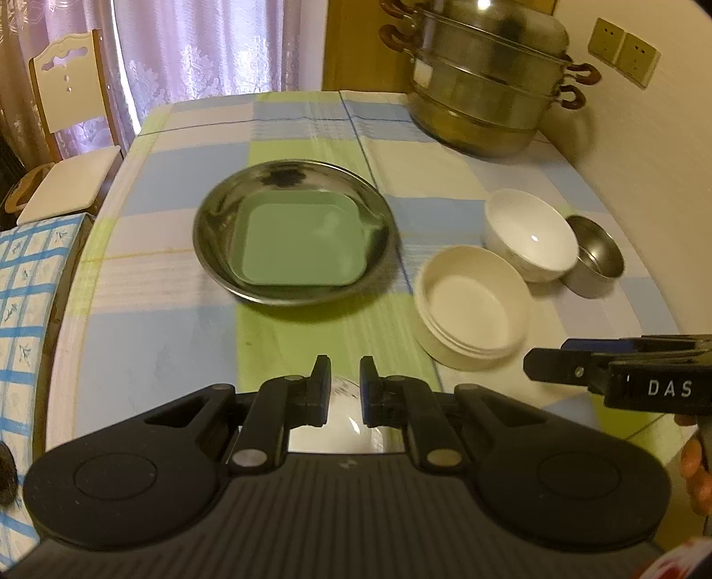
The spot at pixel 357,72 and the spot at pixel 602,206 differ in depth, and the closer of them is the spot at pixel 602,206.
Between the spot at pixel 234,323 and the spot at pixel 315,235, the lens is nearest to the spot at pixel 234,323.
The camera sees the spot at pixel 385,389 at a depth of 108 millimeters.
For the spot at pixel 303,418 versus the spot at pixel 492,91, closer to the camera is the spot at pixel 303,418.
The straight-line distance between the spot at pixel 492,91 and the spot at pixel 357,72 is 312 millimeters.
